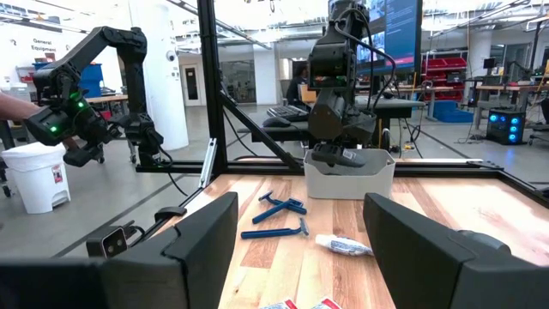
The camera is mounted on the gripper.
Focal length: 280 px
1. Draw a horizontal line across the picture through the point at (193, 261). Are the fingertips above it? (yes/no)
Yes.
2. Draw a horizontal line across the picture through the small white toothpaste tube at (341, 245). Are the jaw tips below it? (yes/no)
No.
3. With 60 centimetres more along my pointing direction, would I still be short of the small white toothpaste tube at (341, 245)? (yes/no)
No.
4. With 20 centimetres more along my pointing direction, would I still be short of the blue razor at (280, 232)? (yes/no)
Yes.
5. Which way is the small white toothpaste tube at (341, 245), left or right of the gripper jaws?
Right.
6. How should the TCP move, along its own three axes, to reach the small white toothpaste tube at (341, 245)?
Right 8.8 centimetres, down 21.5 centimetres and forward 24.6 centimetres.
